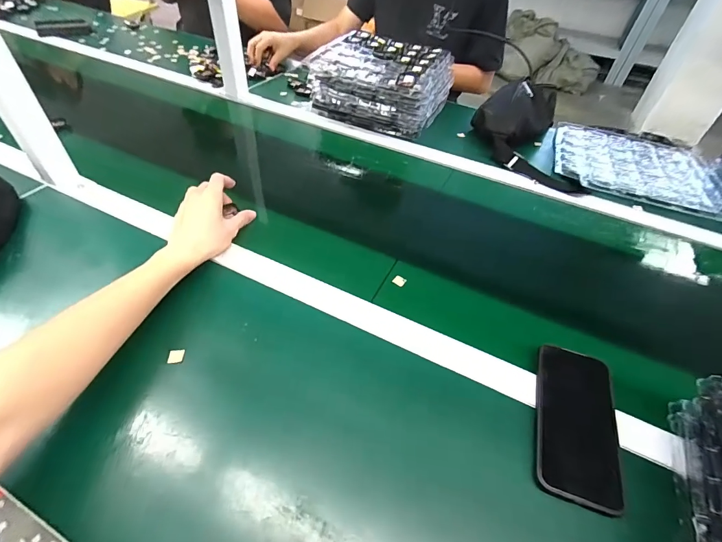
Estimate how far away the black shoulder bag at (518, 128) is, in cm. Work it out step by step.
Edges: (527, 78), (564, 193)
Real size ~ 26.1 cm
Size in the image = sqrt((564 - 527)**2 + (193 - 78)**2) = 121 px
Focal length ~ 360 px
Depth = focal length * real size / size in the image = 360 * 26.1 / 121 = 77.7 cm
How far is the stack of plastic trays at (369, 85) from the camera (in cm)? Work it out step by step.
Edges: (304, 60), (448, 93)
Real size ~ 35.2 cm
Size in the image = sqrt((448 - 304)**2 + (93 - 60)**2) = 148 px
Depth = focal length * real size / size in the image = 360 * 35.2 / 148 = 85.6 cm
